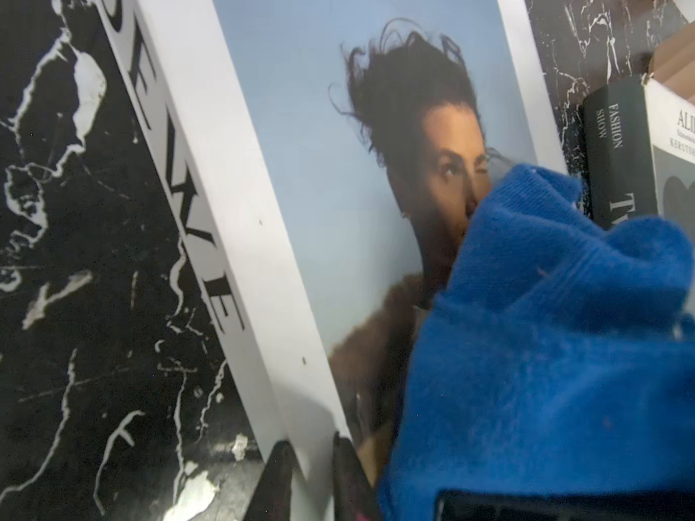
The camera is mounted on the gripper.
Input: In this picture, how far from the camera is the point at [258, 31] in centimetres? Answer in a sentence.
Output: The scene depth at the point at [258, 31] is 10.1 centimeters.
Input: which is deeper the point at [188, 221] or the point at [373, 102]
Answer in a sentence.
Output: Between the point at [188, 221] and the point at [373, 102], the one lying at greater depth is the point at [373, 102].
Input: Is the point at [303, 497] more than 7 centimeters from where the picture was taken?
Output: yes
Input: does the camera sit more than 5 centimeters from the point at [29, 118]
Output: yes
